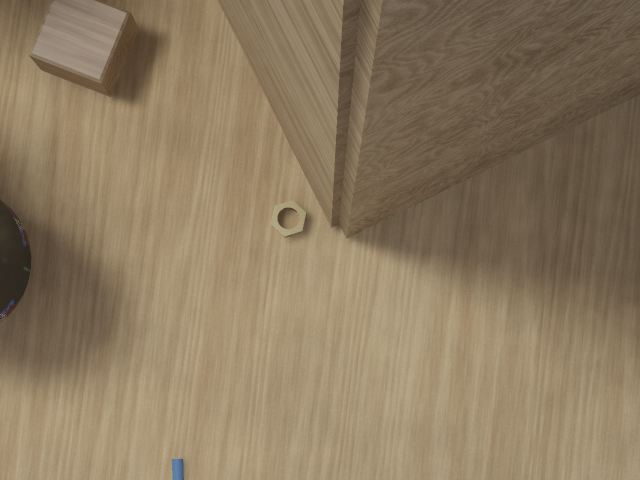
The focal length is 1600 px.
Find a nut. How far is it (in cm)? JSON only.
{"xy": [285, 207], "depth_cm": 63.3}
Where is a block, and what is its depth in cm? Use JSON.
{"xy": [85, 43], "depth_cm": 61.6}
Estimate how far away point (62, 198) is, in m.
0.640
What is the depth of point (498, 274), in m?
0.637
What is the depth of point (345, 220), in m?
0.593
